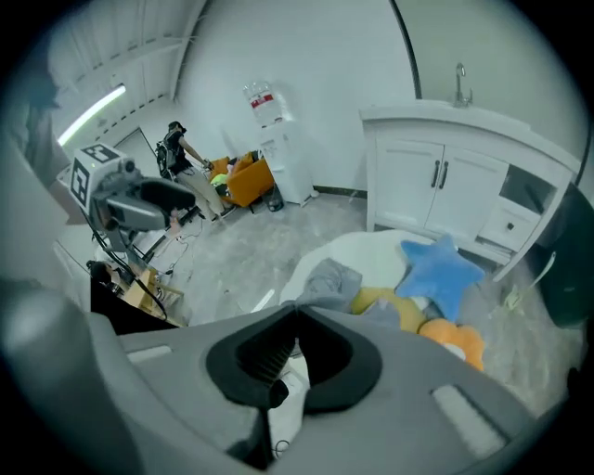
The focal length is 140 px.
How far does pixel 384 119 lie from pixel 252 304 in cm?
122.4

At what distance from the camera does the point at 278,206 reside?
164.8 centimetres

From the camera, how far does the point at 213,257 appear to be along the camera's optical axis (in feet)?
4.640

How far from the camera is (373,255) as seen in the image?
63.4cm

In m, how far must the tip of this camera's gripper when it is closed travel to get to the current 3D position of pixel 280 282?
0.886

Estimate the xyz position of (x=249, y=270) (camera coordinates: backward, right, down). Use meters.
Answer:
(-1.121, -0.392, 0.266)

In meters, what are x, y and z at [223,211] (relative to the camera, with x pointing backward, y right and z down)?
(-2.025, -1.139, -0.428)

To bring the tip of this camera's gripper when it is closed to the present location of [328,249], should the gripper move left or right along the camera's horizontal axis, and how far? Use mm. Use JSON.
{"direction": "right", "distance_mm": 171}

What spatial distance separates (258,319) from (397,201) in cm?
81.0

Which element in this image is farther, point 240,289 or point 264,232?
point 264,232

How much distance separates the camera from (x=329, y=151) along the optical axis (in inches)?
44.84

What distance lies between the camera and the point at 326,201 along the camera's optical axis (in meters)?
1.444

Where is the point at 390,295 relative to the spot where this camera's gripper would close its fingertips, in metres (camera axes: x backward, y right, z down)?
(-0.350, 0.366, 0.165)

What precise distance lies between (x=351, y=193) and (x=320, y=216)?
1.328 ft

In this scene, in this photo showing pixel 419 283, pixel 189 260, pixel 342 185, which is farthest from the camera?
pixel 189 260

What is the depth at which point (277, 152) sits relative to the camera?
1.190 m

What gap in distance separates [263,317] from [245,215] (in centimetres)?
189.5

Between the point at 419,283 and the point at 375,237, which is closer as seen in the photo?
the point at 419,283

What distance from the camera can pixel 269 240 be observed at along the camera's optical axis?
130.3 centimetres

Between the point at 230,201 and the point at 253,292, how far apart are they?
146.4 cm

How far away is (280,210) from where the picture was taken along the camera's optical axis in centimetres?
162.5

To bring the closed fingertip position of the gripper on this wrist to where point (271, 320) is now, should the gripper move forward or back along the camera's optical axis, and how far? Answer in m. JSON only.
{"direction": "back", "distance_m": 0.023}

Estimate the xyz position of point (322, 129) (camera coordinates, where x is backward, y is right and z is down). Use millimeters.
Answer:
(-1013, 224, -933)

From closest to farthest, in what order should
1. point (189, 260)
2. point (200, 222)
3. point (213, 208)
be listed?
point (189, 260), point (213, 208), point (200, 222)

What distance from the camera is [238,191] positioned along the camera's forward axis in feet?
5.027

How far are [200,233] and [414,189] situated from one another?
8.429ft
